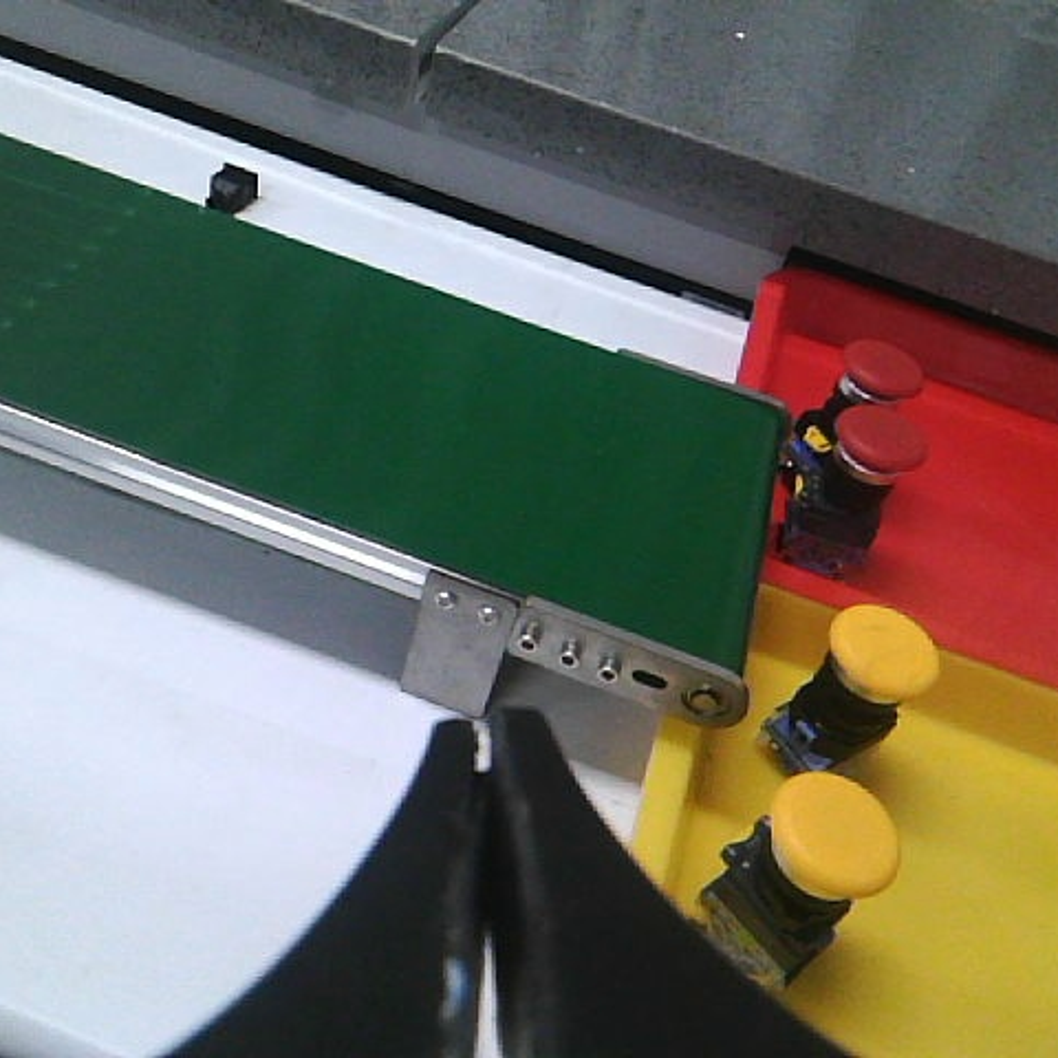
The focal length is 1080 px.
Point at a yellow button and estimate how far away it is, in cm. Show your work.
Location: (832, 832)
Opposite edges: (834, 774), (834, 898)
Span in the image = 898 − 774 = 124 px
Physical span ≈ 3.5 cm
Distance = focal length × physical span / span in the image = 1080 × 3.5 / 124 = 30.5 cm
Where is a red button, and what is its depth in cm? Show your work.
Location: (880, 369)
Opposite edges: (844, 348), (919, 391)
Span in the image = √((919 − 844)² + (391 − 348)²) = 86 px
Physical span ≈ 3.7 cm
Distance = focal length × physical span / span in the image = 1080 × 3.7 / 86 = 46.5 cm
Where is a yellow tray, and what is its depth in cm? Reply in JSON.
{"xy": [1032, 931], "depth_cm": 38.4}
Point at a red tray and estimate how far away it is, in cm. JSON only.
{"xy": [1037, 545], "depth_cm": 53.3}
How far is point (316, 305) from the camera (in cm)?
44.7
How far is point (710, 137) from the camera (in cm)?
57.2
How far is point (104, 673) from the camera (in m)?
0.390
